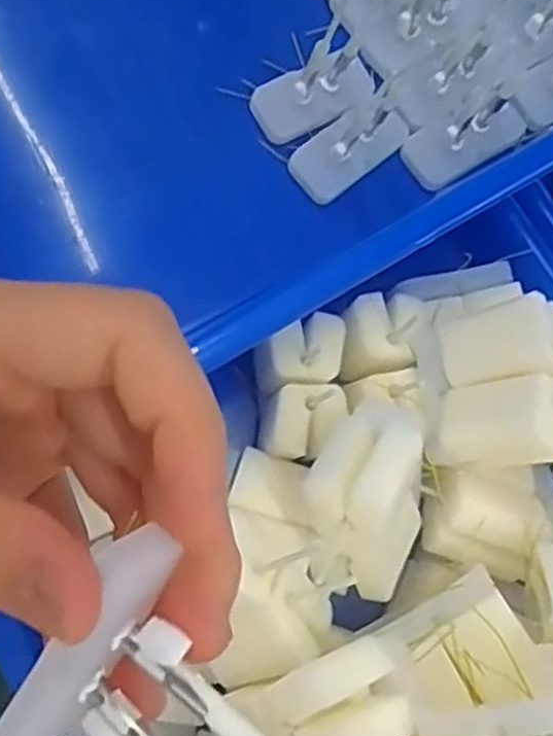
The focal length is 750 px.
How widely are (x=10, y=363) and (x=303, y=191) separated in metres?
0.19

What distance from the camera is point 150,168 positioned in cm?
29.4

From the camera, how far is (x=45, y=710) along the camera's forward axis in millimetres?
132

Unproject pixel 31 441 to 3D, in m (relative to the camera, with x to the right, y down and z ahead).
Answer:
(-0.052, 0.015, 0.153)

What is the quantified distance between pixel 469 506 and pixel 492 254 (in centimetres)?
10.2

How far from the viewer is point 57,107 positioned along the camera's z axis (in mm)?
284

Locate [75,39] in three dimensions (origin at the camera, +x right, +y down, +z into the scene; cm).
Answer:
(-8.2, -13.3, 29.1)

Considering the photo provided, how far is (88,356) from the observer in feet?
0.40

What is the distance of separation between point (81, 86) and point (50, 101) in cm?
1.5

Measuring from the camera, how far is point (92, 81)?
0.958ft

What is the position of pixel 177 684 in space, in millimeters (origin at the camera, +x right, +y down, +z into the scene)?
(-18, 54, 128)

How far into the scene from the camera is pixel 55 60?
287 mm

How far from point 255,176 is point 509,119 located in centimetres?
10.2

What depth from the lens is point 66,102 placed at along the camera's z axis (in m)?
0.28

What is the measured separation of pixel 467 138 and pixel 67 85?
0.16m

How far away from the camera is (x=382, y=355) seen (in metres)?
0.27

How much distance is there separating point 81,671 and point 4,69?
234 mm

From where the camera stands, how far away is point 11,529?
0.12 meters
